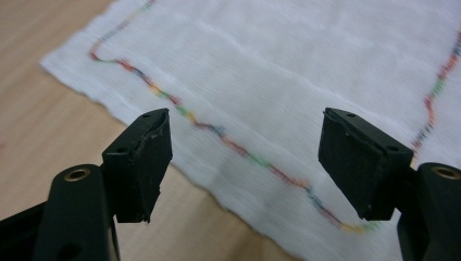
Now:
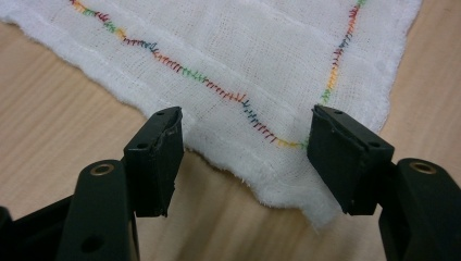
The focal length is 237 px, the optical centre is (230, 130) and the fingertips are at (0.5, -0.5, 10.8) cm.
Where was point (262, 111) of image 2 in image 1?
[325, 196]
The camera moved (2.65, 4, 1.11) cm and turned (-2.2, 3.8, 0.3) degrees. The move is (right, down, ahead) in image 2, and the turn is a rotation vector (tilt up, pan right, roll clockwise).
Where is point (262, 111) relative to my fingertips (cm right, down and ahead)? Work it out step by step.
Match in image 1: (325, 196)
Lens distortion: small
With the camera's turn undone = (325, 196) rotated by (2.2, -3.8, -0.3) degrees = (307, 184)
Shift in y = 184 − 111 = 73 px
Pixels from centre = 184 − 130 = 54 px
Depth = (focal length × move down − pixels from centre × move ahead) / shift = (237 × 4 − 54 × 1.11) / 73 = (948 − 59.94) / 73 = 888.06 / 73 = 12.2 cm
Right of the camera = (x − centre x) × depth / focal length = (262 − 230) × 12.2 / 237 = 1.6 cm
Down from the camera = (y − centre y) × depth / focal length = (111 − 130) × 12.2 / 237 = -1.0 cm
From the fingertips = (right, down, depth) − fingertips = (1.6, -1.0, 12.2) − (0.5, -0.5, 10.8) = (1.1, -0.5, 1.4) cm
Would closing now pinch that exact spot? no
